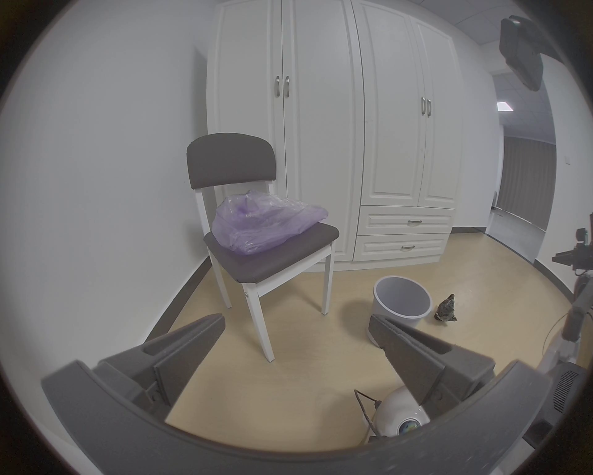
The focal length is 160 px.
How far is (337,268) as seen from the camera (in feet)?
3.388

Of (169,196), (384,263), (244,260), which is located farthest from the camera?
(384,263)

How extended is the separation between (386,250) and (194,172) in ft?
3.636

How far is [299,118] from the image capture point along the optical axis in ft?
2.145

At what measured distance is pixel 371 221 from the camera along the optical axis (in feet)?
2.880

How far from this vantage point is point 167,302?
2.068 ft

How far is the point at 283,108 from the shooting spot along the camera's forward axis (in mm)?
631

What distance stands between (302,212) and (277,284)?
0.826 feet

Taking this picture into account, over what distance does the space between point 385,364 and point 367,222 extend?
713mm

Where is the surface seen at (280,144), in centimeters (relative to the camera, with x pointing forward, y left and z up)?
(70.8, 7.3, 45.3)

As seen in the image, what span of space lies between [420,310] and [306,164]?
816 millimetres

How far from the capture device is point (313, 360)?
518mm

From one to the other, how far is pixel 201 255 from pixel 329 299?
0.875 meters

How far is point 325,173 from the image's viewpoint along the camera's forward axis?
770 mm

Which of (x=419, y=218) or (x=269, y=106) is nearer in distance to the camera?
(x=269, y=106)

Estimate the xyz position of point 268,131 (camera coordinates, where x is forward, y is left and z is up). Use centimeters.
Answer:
(67.8, 13.2, 51.5)

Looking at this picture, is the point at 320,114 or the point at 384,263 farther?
the point at 384,263

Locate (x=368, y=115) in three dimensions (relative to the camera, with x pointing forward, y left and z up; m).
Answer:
(0.634, -0.364, 0.613)

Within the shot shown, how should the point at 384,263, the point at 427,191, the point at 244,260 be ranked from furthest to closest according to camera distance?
the point at 384,263 → the point at 427,191 → the point at 244,260

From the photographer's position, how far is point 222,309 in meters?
0.756

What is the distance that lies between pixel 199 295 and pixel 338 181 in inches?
40.10

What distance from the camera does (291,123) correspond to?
2.175ft

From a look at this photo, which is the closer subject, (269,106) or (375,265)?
(269,106)
